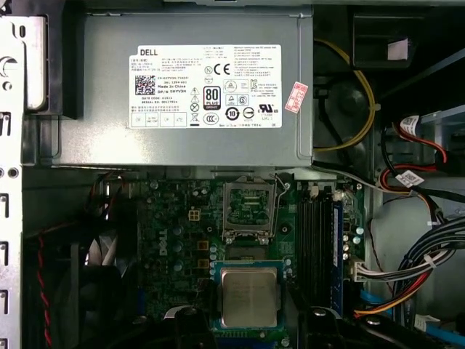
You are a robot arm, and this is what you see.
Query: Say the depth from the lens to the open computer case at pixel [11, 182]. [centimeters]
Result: 13.1 centimeters
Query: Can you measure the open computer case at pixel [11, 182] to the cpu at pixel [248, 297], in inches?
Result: 5.0 inches
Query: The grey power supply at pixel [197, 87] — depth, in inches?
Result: 5.7 inches
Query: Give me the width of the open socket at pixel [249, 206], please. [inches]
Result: 1.9 inches
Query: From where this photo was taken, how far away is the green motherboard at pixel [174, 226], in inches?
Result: 11.2 inches
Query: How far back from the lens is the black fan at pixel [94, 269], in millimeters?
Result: 185 millimeters
